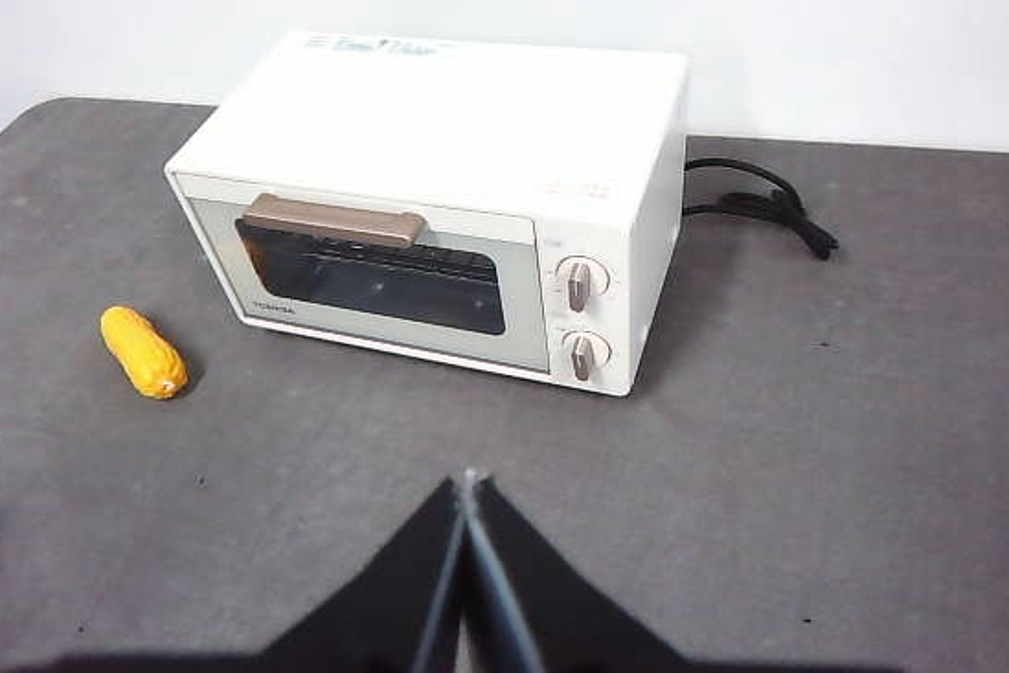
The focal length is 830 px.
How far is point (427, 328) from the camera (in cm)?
66.8
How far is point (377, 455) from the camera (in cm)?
67.0
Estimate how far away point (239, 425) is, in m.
0.707
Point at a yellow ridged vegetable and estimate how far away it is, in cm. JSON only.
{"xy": [153, 366], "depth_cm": 71.5}
